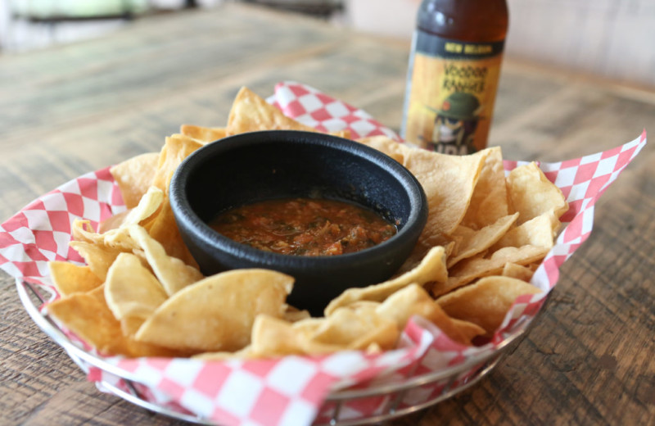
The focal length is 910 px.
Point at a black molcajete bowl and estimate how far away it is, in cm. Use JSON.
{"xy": [297, 177], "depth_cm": 51.1}
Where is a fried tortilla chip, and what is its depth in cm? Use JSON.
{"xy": [218, 310], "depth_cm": 39.6}
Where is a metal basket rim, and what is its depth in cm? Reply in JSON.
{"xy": [331, 396], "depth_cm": 36.4}
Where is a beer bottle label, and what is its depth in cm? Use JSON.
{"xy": [450, 93], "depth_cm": 58.6}
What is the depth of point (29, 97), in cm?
71.7
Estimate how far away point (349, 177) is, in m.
0.50
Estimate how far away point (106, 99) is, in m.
0.73
